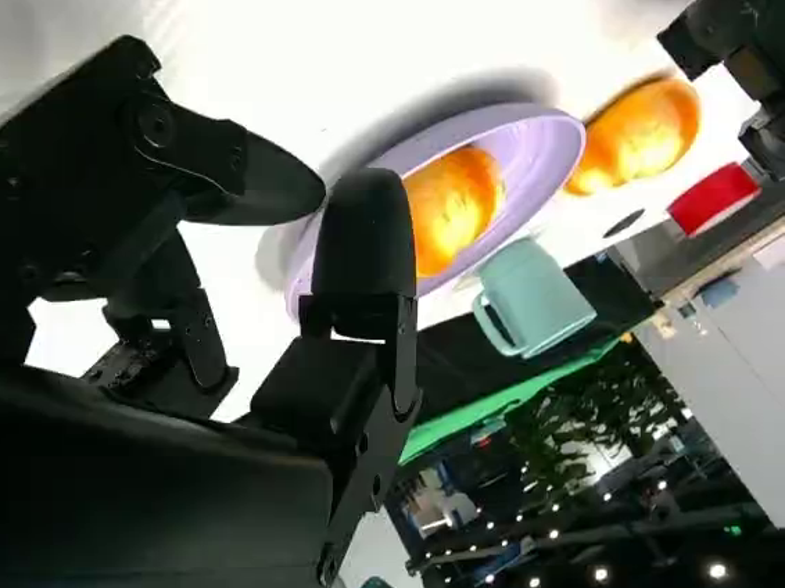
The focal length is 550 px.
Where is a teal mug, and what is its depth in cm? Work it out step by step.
Location: (540, 305)
Edges: (485, 334), (562, 272)
Span in pixels = sqrt((562 - 485)^2 + (334 - 272)^2) = 99 px
Real span ≈ 9.2 cm
Depth = focal length * real span / span in pixels = 550 * 9.2 / 99 = 51.1 cm
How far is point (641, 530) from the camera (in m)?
3.60
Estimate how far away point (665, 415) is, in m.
3.58
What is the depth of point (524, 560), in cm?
396.1
